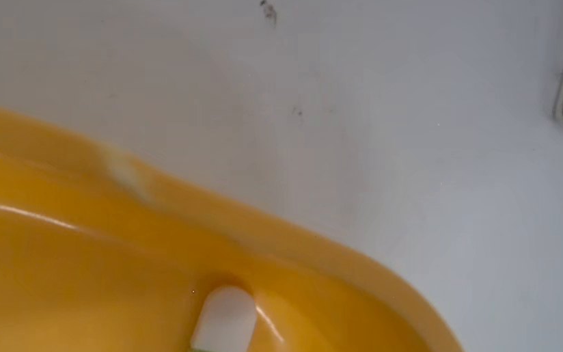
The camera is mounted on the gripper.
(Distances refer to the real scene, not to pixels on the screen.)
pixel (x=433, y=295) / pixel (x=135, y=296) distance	0.102 meters
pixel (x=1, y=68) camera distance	0.117 meters
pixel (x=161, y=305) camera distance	0.133 meters
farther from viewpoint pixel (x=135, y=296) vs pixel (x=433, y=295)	pixel (x=433, y=295)
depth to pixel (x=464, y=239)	0.175 meters
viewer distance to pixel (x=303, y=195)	0.152 meters
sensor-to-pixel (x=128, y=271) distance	0.129 meters
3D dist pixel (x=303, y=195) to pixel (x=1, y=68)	0.096 meters
